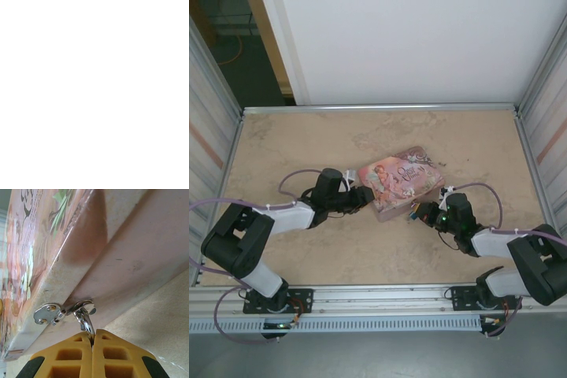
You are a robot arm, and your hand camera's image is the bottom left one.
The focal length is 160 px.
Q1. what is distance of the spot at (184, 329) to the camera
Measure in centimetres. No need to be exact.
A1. about 10 centimetres

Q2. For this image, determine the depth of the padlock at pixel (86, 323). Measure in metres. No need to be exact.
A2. about 0.09 metres

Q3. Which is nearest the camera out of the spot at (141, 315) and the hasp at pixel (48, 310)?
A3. the hasp at pixel (48, 310)

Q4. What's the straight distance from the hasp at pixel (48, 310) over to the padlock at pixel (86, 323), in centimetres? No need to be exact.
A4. about 2 centimetres

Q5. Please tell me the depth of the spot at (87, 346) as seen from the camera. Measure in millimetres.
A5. about 73 millimetres

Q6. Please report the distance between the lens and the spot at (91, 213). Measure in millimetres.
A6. about 43 millimetres

